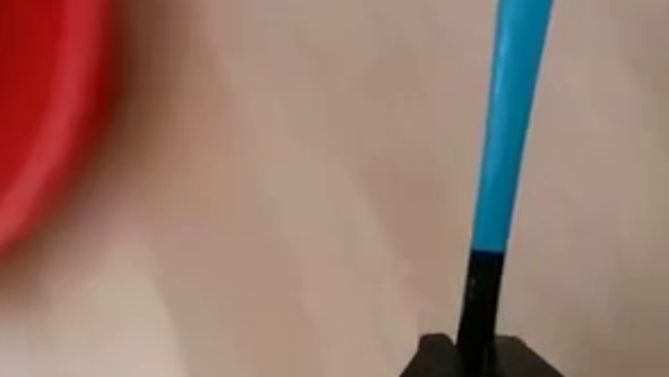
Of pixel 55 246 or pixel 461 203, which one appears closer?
pixel 461 203

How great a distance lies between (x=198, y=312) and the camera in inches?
7.99

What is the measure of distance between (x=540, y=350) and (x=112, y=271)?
136 millimetres

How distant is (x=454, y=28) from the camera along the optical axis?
161 millimetres

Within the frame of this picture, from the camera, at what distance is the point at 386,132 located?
0.170m

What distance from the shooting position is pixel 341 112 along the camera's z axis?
0.178 m

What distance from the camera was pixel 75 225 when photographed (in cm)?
23.8

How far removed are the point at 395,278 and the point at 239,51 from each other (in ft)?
0.250

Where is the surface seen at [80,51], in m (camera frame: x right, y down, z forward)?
(-0.065, -0.035, 0.199)

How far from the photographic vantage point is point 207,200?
20.3cm

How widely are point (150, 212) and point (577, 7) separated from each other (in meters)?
0.131

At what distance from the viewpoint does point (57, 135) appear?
203 mm

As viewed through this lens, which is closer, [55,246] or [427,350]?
[427,350]

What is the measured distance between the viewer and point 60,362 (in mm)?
239

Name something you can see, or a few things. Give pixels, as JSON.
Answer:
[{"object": "blue handle", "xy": [529, 46]}]

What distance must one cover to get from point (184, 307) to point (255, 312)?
0.086ft

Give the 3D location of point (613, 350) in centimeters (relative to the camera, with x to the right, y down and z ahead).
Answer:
(5.4, 3.1, 13.5)
